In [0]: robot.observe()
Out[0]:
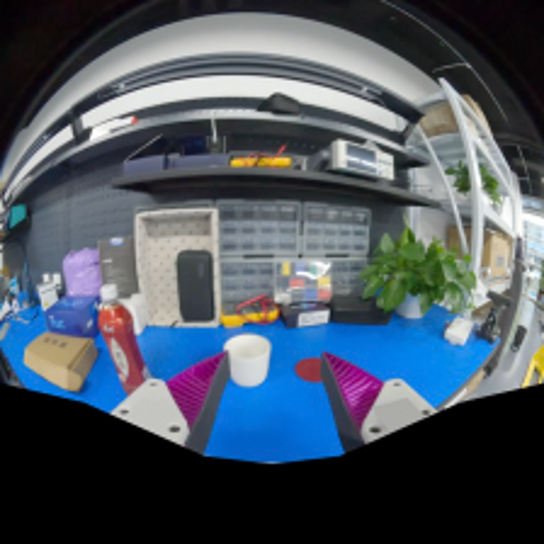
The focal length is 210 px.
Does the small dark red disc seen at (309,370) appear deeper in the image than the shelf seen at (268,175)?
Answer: No
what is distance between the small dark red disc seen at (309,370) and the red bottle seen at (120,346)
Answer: 38 centimeters
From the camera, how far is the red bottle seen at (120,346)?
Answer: 26 centimeters
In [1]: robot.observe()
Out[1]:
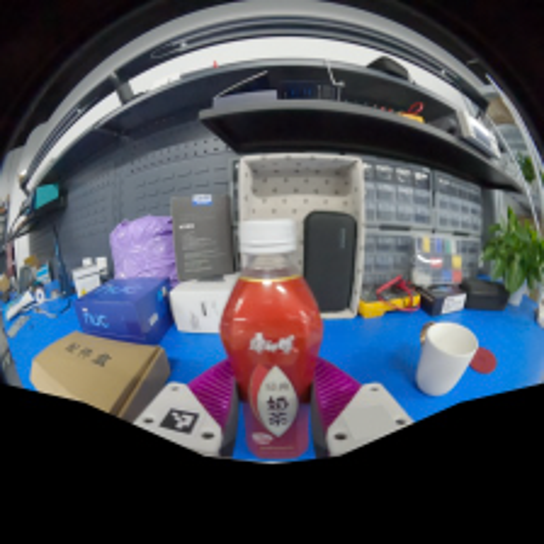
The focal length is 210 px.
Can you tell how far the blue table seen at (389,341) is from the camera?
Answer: 35 centimeters
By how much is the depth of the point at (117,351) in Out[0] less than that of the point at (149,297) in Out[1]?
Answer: 9 centimeters
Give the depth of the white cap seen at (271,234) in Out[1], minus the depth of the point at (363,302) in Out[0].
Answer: -56 centimeters
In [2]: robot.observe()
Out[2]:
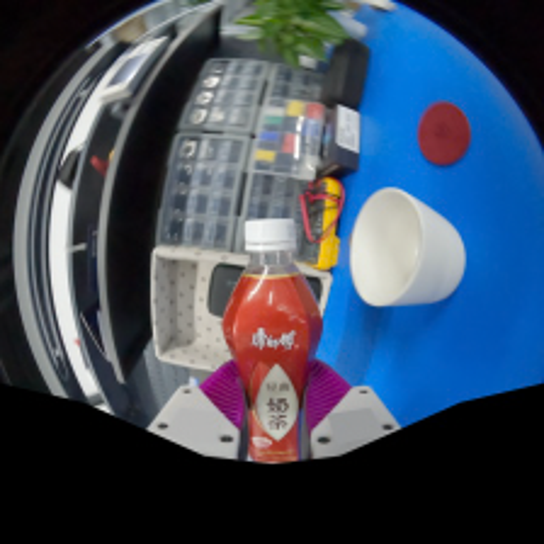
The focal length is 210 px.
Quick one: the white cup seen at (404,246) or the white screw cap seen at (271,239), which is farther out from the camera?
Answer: The white cup
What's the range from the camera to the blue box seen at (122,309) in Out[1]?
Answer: 30 centimeters
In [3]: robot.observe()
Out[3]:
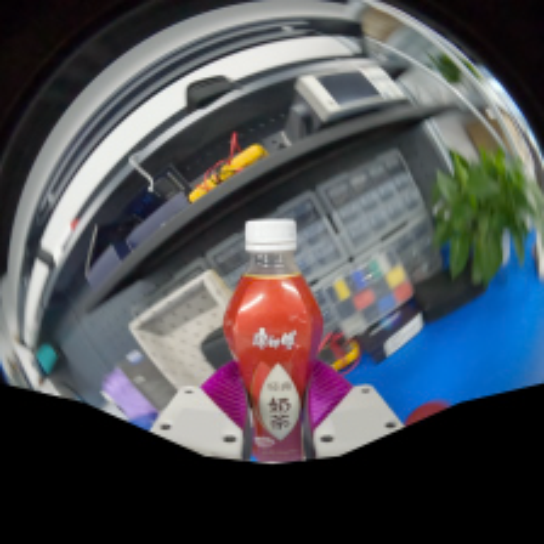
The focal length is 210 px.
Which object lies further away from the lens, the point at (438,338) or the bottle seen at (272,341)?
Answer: The point at (438,338)
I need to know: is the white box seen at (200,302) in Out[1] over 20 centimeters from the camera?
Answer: Yes
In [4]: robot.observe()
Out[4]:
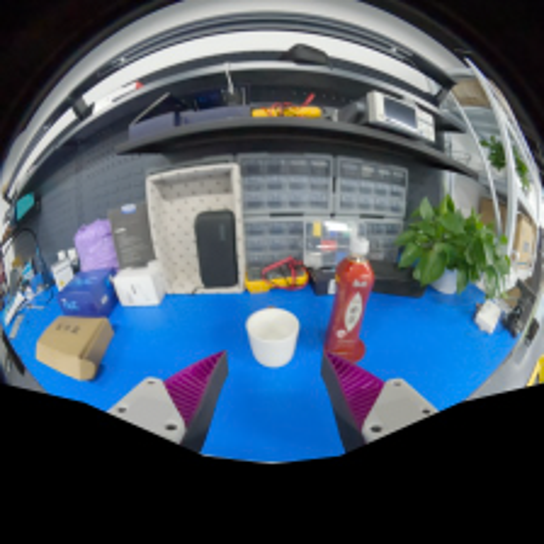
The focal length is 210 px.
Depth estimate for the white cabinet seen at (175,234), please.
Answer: 60 centimeters
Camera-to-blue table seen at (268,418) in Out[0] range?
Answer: 29 centimeters
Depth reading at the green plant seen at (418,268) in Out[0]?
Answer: 57 centimeters
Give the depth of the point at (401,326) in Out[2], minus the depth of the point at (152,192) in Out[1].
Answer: -47 centimeters
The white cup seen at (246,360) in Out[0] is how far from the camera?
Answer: 34 centimeters
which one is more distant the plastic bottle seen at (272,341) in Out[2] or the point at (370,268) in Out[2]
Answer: The point at (370,268) in Out[2]
